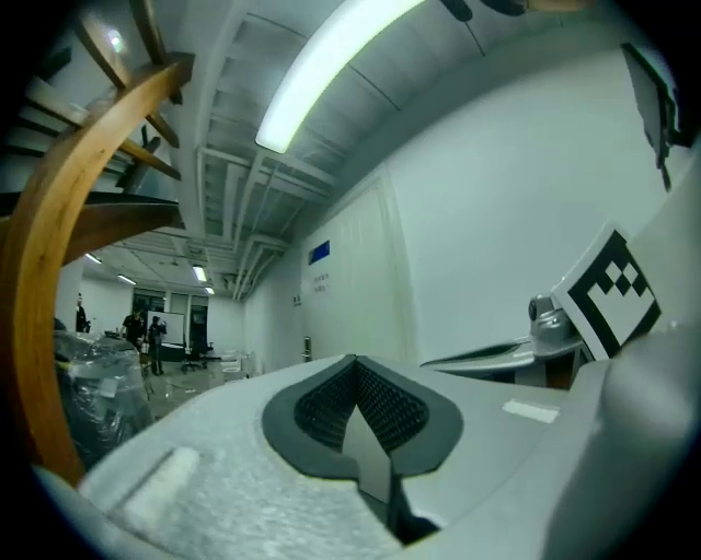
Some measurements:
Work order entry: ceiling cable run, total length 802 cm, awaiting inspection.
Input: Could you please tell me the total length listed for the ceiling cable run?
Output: The listed total length is 802 cm.
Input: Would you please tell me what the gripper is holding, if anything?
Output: The gripper doesn't appear to be holding anything.
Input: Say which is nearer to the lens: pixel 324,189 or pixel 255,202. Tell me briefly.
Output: Looks like pixel 324,189.
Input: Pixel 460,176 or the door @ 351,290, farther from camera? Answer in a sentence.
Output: The more distant is the door @ 351,290.
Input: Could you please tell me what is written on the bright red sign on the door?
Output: The sign on the door is actually blue rather than red, and its writing is too small to read clearly.
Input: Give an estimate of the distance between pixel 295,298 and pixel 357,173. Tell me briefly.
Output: Approximately 1285mm.
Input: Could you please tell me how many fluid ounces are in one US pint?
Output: 16 US fluid ounces.
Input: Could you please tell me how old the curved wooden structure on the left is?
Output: I'm afraid the photo can't show how old the wooden structure is.
